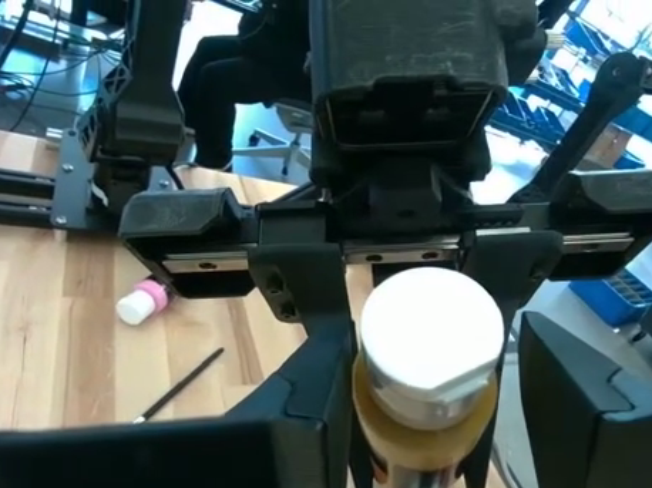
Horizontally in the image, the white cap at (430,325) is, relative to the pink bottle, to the right.
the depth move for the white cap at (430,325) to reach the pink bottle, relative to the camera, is farther
